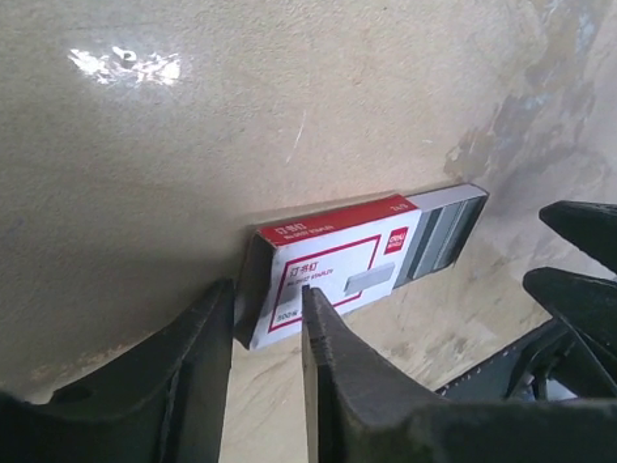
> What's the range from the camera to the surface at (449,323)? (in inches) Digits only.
11.9
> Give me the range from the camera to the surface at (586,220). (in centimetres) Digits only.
20.9
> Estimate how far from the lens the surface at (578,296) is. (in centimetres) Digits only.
18.9
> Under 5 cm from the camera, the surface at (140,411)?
No.
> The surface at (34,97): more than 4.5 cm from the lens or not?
Yes.
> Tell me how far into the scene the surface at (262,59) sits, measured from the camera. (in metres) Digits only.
0.115
